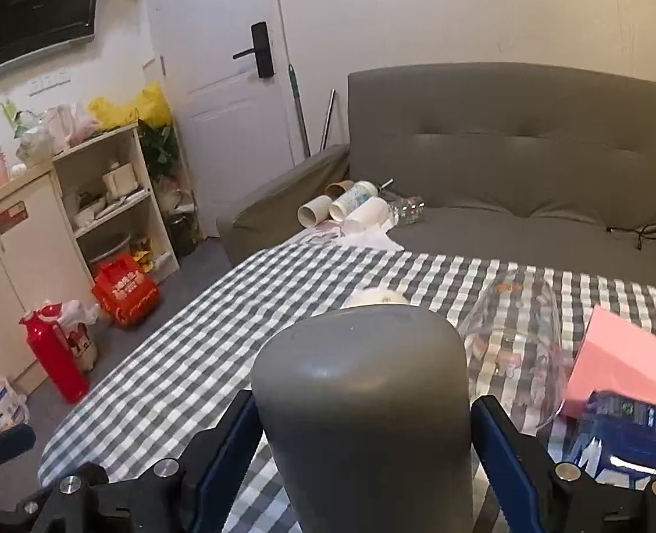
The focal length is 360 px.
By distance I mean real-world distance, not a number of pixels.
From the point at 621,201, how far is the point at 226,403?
1.03 m

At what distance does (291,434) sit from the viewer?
0.279 ft

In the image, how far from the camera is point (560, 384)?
18.3cm

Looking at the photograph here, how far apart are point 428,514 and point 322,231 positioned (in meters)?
0.94

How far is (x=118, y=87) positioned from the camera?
5.327 feet

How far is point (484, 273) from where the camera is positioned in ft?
1.05

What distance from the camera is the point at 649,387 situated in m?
0.11

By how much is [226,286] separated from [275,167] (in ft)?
4.17

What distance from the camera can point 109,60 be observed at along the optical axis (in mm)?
1512

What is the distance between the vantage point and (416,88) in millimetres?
990

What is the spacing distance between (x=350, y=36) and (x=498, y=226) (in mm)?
841

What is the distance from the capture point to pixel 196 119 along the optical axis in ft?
5.59

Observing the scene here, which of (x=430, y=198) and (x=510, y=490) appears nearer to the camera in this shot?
(x=510, y=490)

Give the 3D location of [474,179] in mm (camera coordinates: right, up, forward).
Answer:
(422, 263, 970)

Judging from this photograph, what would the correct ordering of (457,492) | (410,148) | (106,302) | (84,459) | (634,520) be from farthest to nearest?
(106,302) → (410,148) → (84,459) → (457,492) → (634,520)

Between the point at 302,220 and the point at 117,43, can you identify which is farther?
the point at 117,43

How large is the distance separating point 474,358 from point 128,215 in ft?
6.34

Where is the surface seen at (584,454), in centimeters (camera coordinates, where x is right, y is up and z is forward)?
(9.4, -6.8, 9.4)

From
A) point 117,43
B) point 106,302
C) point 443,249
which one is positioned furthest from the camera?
point 117,43

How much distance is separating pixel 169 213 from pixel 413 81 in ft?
5.07

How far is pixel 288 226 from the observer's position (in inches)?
40.52

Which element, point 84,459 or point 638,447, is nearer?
point 638,447

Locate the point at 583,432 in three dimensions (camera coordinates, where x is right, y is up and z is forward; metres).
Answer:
(0.108, -0.069, 0.112)
